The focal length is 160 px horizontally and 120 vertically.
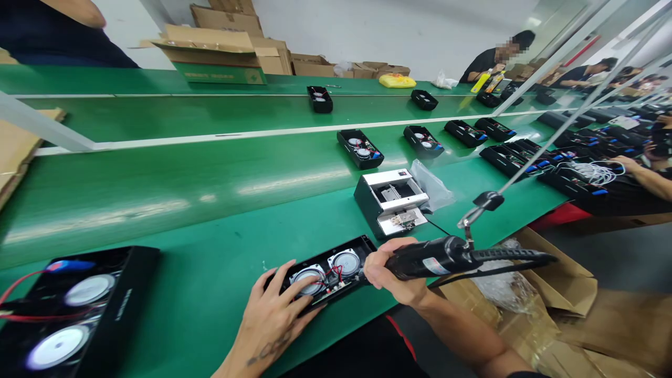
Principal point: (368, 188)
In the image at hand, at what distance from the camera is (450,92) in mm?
1471

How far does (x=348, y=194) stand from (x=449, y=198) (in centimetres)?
28.2

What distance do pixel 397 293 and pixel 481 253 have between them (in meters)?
0.119

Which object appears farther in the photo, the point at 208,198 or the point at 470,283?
the point at 470,283

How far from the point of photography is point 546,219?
122.1cm

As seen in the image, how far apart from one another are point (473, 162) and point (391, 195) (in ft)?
1.872

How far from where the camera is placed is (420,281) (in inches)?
8.26

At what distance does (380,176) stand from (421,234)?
0.859ft

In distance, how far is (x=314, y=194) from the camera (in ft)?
1.665

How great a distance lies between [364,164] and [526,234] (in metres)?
1.232

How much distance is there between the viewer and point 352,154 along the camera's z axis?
58.4 cm

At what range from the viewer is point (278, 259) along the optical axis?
1.212ft

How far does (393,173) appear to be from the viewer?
403mm

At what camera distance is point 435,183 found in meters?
0.366

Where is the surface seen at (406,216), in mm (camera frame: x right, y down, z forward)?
(87, 85, 380)

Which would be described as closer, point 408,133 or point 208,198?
point 208,198

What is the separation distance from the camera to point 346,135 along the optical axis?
63.7cm

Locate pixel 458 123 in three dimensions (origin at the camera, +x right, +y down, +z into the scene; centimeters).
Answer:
(48.2, -46.3, 88.5)

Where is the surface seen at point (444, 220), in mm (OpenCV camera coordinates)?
(240, 133, 521)

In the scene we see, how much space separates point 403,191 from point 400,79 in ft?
4.248
